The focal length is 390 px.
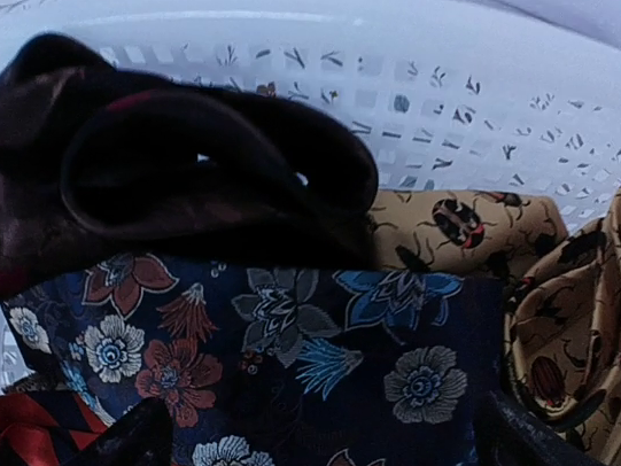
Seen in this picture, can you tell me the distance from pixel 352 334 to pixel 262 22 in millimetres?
88

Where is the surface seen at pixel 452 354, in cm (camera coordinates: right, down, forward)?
(4.1, 3.6, 10.6)

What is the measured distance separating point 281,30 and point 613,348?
0.465 feet

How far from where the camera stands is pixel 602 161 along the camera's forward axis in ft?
0.36

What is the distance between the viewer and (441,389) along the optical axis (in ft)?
0.34

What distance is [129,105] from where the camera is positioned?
0.254ft

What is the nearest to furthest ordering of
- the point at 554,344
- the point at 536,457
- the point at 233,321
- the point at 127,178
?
the point at 536,457 < the point at 127,178 < the point at 233,321 < the point at 554,344

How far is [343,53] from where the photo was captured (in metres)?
0.10

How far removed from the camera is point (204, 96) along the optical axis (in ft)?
0.28

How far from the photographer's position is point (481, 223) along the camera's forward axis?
129mm

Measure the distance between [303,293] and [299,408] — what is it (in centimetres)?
3.3

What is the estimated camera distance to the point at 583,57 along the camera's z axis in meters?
0.08

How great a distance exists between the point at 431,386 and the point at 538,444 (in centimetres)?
4.2

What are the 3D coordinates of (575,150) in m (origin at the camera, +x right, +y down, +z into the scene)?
(0.090, -0.027, 0.109)

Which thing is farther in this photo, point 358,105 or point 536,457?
point 358,105

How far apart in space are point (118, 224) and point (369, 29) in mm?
77

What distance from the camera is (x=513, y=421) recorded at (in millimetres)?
73

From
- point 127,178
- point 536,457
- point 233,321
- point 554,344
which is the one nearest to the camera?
point 536,457

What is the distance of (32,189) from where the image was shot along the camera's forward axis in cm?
7.6

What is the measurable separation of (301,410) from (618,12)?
289 millimetres

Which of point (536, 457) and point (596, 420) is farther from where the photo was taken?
point (596, 420)

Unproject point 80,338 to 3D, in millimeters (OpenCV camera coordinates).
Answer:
(-81, 38, 118)
